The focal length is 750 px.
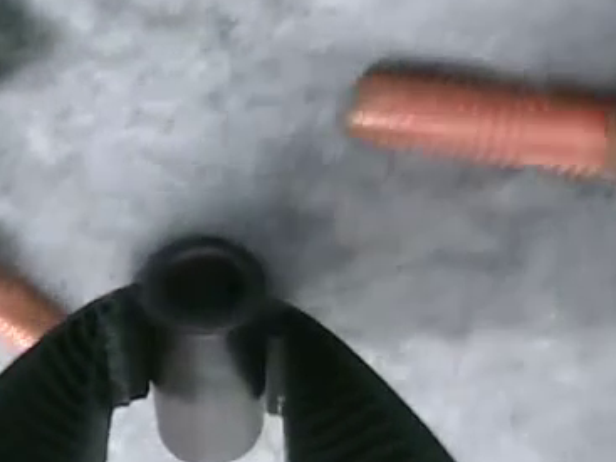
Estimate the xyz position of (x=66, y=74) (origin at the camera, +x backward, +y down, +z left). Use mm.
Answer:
(-93, -20, 30)

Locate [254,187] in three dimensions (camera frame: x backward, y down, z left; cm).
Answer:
(-10.5, -0.6, 0.7)

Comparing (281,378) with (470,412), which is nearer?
(281,378)

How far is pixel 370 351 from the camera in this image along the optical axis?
0.130 metres

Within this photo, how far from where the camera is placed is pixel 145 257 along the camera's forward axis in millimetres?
116

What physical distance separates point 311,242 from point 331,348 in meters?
0.016

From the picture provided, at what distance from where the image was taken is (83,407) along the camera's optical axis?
98mm

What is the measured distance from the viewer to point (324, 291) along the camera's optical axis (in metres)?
0.119

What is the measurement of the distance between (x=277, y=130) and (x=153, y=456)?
9.3cm

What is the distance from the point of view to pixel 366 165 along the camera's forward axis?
0.101m

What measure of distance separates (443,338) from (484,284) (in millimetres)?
14

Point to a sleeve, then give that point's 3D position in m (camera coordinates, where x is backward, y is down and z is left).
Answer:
(198, 288), at (-0.111, 0.008, 0.016)

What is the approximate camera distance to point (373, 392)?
103mm

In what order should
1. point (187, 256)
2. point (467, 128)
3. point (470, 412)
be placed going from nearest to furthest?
point (467, 128) < point (187, 256) < point (470, 412)

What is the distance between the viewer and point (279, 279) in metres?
0.117

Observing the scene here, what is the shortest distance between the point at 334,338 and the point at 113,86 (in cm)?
5.0

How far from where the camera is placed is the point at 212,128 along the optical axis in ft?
0.321

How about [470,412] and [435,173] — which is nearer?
[435,173]
